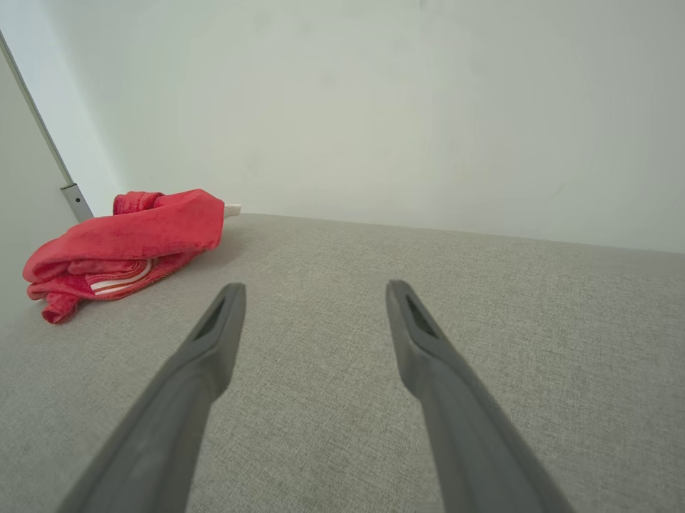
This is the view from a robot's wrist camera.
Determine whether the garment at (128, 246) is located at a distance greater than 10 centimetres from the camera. Yes
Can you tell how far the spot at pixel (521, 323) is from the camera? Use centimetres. 23.6 centimetres
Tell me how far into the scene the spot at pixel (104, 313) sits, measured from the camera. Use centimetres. 34.7 centimetres
